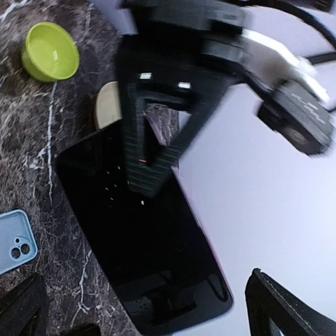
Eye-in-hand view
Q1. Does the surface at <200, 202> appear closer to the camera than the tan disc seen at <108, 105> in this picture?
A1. nope

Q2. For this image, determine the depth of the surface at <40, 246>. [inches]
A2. 12.5

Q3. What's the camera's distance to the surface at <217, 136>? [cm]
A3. 83.4

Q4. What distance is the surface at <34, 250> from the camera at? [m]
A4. 0.303

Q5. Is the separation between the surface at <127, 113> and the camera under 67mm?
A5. nope

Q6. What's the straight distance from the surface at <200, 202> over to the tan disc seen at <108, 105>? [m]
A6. 0.430

